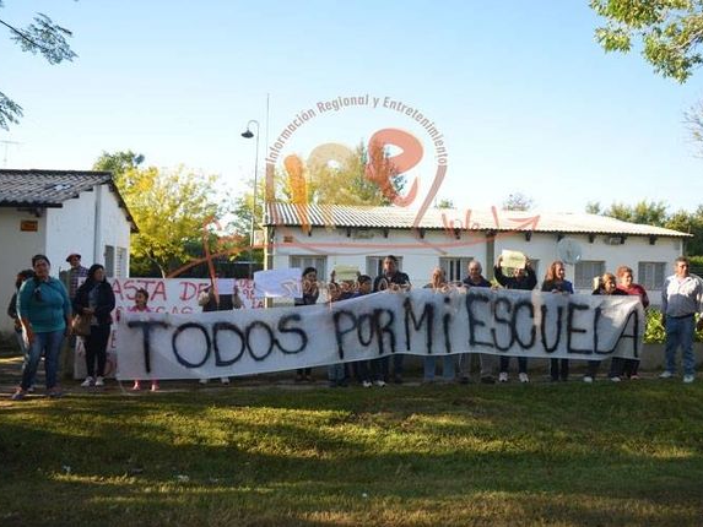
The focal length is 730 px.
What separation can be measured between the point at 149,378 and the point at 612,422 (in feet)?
19.5

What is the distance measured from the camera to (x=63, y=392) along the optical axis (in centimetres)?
954

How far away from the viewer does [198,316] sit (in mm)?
9883

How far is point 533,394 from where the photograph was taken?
939 cm

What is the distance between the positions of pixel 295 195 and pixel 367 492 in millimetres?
28720

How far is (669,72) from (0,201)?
1368 cm

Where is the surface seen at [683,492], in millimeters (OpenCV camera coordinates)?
(2930, 2016, 6357)

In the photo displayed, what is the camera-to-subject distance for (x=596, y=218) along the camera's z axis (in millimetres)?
38907

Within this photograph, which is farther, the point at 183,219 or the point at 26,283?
the point at 183,219

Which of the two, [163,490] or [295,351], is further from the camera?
[295,351]

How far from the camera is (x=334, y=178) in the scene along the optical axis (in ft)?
102

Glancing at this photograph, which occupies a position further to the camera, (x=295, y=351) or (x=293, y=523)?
(x=295, y=351)

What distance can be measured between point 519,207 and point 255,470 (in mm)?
69405

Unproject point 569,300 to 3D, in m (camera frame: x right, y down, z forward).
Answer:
(3.27, 0.56, 10.83)

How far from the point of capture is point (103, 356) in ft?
33.6

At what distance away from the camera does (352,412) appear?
8.57 meters

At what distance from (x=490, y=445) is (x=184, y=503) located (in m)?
3.55

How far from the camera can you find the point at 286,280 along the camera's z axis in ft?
50.1

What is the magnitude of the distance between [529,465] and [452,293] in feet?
10.7

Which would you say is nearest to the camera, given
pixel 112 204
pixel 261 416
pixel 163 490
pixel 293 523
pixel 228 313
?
pixel 293 523

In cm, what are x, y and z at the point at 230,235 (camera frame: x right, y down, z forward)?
(-760, -173, 4558)

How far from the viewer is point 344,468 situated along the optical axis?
7.39 metres

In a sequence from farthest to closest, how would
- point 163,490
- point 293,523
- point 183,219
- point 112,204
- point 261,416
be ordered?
point 183,219
point 112,204
point 261,416
point 163,490
point 293,523
